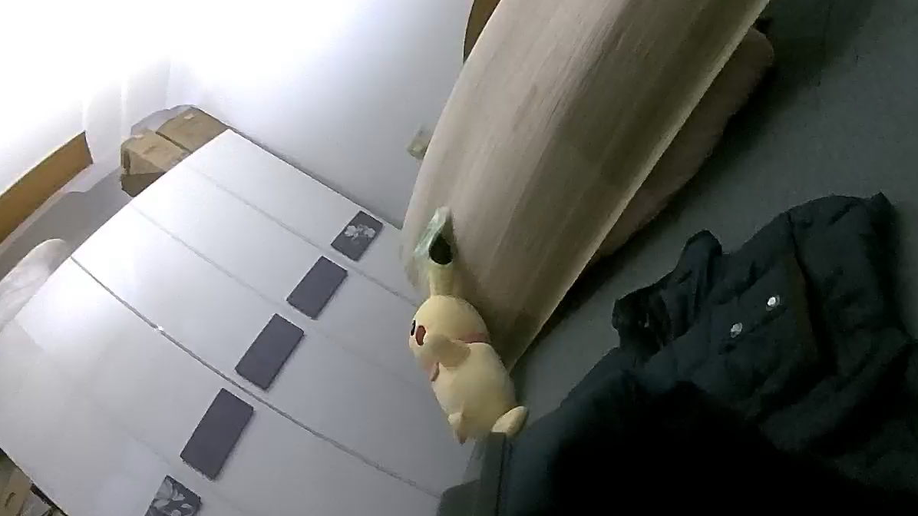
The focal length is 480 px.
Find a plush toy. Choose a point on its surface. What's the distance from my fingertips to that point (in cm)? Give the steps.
Where the fingertips would meet: at (524, 452), depth ≈ 12.9 cm
Plush toy: at (447, 338), depth ≈ 86.1 cm
Forward = object depth − fingertip depth = 86.1 − 12.9 = 73.2 cm
Right of the fingertips ≈ -13.5 cm
Down from the fingertips ≈ -0.7 cm
Distance = √(forward² + right² + down²) = √(73.2² + (-13.5)² + (-0.7)²) = 74.4 cm
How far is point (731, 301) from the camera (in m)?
0.421
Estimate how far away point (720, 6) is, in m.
0.483
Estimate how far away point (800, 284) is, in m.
0.327
